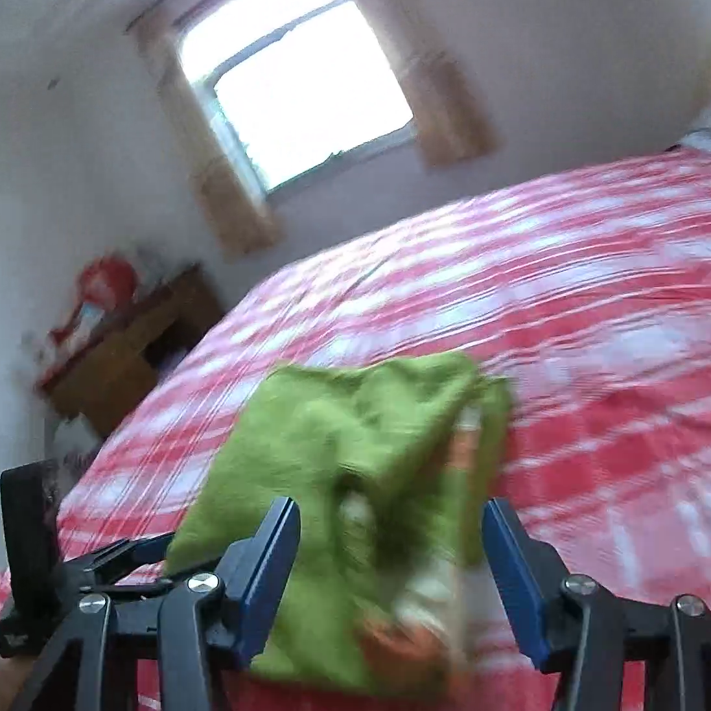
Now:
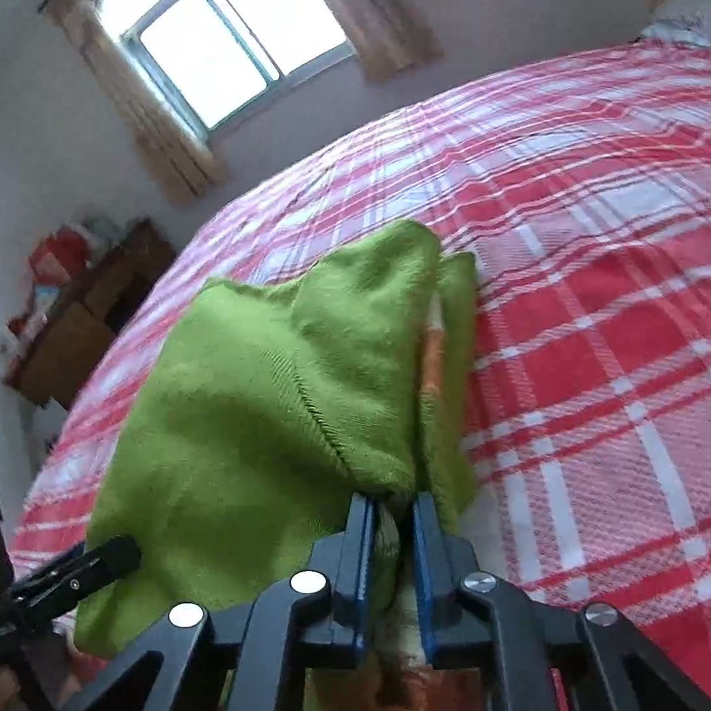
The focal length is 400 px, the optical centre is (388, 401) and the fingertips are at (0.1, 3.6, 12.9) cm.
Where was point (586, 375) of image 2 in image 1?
[582, 484]
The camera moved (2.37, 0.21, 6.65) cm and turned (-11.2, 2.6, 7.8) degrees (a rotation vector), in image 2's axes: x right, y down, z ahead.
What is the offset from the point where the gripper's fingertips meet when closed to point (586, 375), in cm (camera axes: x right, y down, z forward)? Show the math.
In image 1: (582, 484)
Lens distortion: too large to triangulate
Estimated depth ~ 14.5 cm
Right of the camera ~ 7.9 cm
Down from the camera ~ -1.0 cm
Offset = (right, down, depth) - fingertips = (7.9, -1.0, 14.5) - (0.1, 3.6, 12.9) = (7.8, -4.6, 1.6) cm
Between the fingers? no
